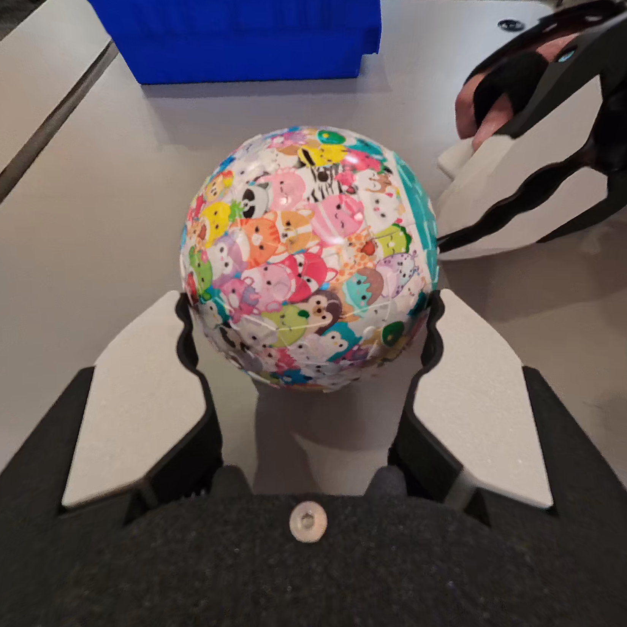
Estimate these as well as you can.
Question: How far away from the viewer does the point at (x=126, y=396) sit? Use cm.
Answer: 7.5 cm

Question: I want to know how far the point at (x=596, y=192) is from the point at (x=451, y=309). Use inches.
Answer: 5.1 in

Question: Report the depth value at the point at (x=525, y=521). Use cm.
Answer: 5.3 cm

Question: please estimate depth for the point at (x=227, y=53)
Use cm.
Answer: 33.1 cm

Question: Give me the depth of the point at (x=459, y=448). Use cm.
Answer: 6.4 cm

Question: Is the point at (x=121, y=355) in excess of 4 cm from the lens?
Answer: yep

